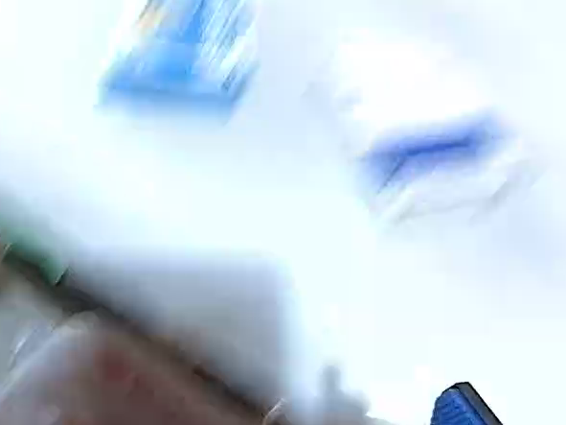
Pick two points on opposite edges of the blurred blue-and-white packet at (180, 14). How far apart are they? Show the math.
Physical span ≈ 5.9 cm
Endpoints: (132, 9), (252, 23)
Span in pixels = √((252 − 132)² + (23 − 9)²) = 121 px
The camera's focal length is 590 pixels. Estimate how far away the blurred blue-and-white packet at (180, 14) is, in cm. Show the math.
Distance from the camera = focal length × physical span ÷ span in pixels = 590 × 5.9 ÷ 121 = 28.8 cm
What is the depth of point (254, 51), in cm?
29.4
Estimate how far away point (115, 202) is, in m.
0.241
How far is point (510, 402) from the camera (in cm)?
20.2
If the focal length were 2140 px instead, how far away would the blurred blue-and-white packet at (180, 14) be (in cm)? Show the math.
Distance from the camera = focal length × physical span ÷ span in pixels = 2140 × 5.9 ÷ 121 = 104.3 cm
